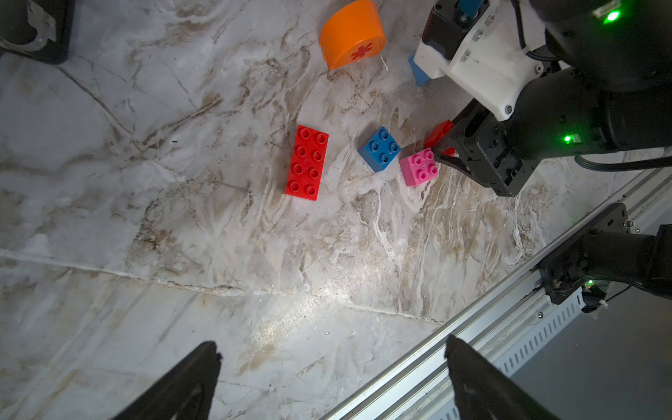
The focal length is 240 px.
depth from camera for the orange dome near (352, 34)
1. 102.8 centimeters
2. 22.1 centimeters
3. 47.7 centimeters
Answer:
2. 22.1 centimeters
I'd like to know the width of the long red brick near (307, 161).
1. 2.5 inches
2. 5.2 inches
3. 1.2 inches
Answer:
3. 1.2 inches
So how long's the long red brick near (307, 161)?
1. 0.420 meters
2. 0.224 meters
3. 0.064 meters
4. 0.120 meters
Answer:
3. 0.064 meters
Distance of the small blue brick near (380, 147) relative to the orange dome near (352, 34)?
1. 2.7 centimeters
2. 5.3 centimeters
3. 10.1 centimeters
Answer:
3. 10.1 centimeters
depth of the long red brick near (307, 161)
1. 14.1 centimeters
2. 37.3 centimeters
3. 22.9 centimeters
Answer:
3. 22.9 centimeters
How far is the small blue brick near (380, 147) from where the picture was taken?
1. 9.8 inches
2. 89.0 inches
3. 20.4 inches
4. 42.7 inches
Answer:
1. 9.8 inches
